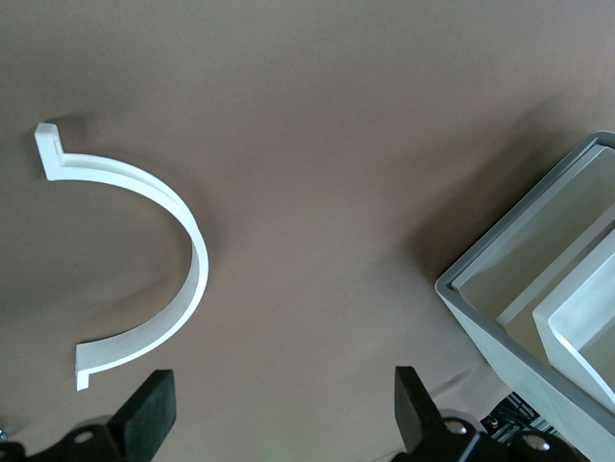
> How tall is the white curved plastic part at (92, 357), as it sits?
Around 0.9 inches
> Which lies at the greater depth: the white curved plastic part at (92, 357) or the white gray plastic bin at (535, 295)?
The white gray plastic bin
